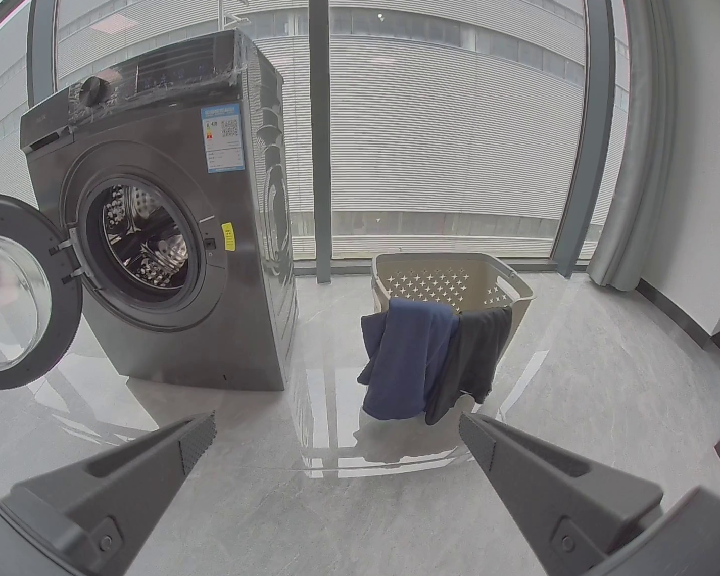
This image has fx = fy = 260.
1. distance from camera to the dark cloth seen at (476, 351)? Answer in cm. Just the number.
55.1
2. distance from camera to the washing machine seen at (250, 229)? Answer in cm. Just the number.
44.3
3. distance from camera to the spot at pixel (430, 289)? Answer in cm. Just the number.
78.5
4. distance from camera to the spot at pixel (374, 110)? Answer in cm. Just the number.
97.2
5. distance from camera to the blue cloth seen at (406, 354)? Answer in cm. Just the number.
51.8
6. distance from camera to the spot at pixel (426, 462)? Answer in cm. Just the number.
56.0
